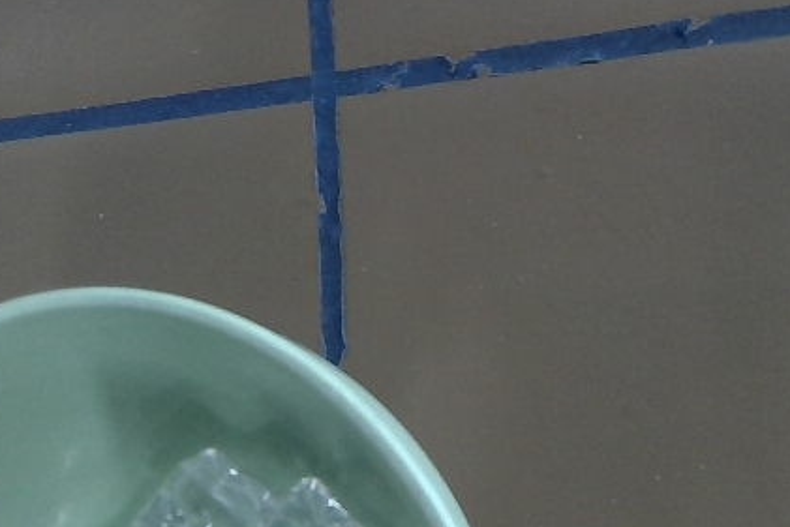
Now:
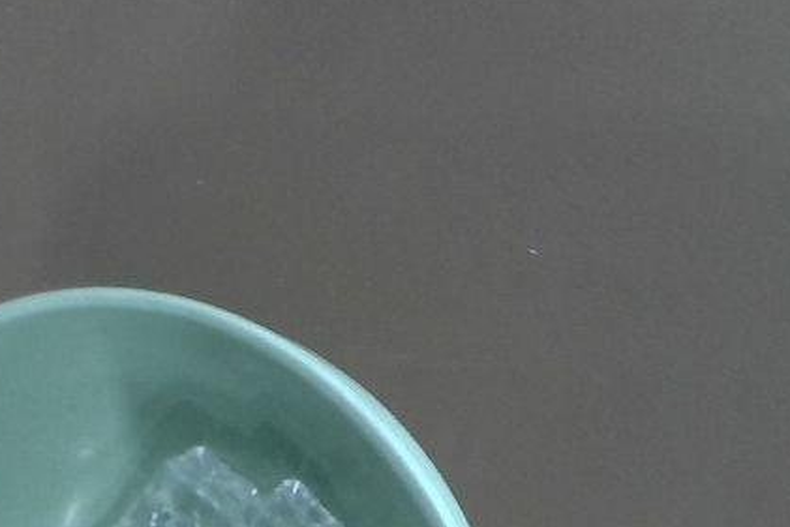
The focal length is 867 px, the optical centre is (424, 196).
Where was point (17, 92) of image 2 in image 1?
[578, 268]
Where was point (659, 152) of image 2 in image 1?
out of view
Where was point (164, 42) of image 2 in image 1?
[745, 198]
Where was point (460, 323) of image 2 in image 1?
out of view
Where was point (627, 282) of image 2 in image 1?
out of view
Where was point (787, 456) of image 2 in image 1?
out of view
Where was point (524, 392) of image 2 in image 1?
out of view
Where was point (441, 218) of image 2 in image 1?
out of view
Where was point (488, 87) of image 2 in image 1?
out of view
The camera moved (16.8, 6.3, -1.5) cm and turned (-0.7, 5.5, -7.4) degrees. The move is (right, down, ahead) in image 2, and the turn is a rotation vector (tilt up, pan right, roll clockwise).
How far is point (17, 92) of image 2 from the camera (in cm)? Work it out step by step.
Match in image 1: (578, 268)
Lens distortion: small
Without the rotation = (578, 268) rotated by (0.7, -5.5, 7.4) degrees = (484, 270)
Parallax in x = 484 - 17 = 467 px
Pixels from centre = 484 - 424 = 60 px
Depth = (focal length * move right - pixels from centre * move ahead) / parallax = (867 * 16.8 - 60 * (-1.5)) / 467 = (14565.6 - (-90)) / 467 = 14655.6 / 467 = 31.4 cm
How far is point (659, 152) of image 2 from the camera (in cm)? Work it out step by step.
Match in image 1: out of view, so can't triangulate
Depth by eye ≈ 27.1 cm
